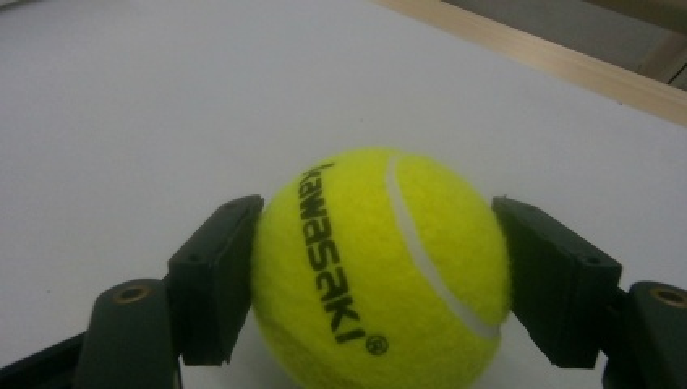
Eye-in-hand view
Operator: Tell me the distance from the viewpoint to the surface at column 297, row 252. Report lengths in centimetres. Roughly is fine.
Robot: Roughly 7 cm from the viewpoint.
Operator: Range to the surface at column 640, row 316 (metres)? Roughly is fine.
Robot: About 0.06 m from the camera.
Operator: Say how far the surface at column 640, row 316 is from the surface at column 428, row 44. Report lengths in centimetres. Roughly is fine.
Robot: ~23 cm
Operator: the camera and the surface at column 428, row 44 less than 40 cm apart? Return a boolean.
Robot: true
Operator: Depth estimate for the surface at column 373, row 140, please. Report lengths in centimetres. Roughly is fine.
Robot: Depth: 19 cm.
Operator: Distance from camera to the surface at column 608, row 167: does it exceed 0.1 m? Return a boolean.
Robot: true
